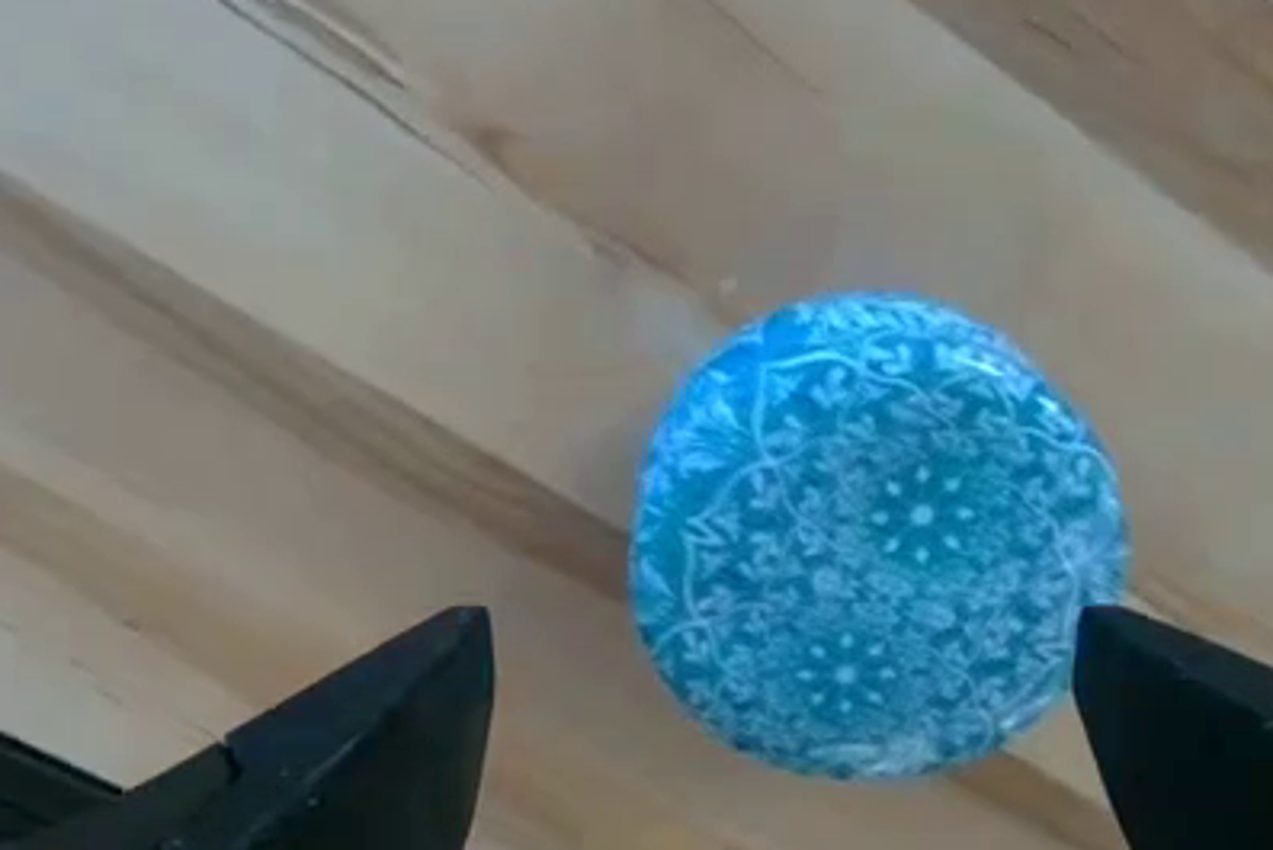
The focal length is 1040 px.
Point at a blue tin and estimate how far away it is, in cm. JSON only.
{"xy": [880, 530], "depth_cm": 12.8}
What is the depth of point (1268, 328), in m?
0.162
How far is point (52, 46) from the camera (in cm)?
14.4
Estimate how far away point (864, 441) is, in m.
0.125
